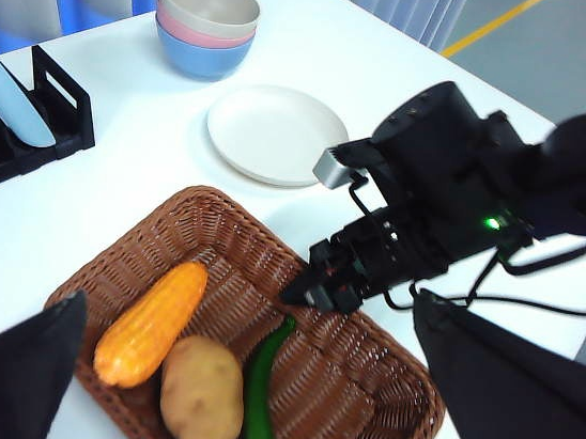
Given the basket at (170, 220) and the potato, the object closer to the gripper's fingertips is the potato.
Sliding the potato over to the corn would move it in the image in this vertical direction: up.
The horizontal direction the corn must move in the image to reach the green cucumber is right.
